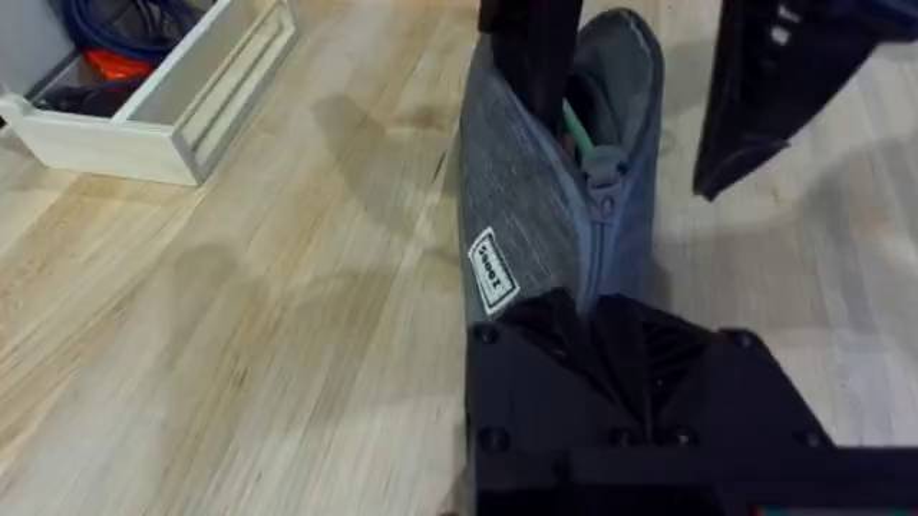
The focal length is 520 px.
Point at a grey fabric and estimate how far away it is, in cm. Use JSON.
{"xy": [565, 214], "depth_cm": 20.9}
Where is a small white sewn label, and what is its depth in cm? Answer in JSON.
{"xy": [498, 287], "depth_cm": 23.3}
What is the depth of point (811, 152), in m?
0.345
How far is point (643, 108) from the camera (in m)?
0.228
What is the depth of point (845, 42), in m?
0.133
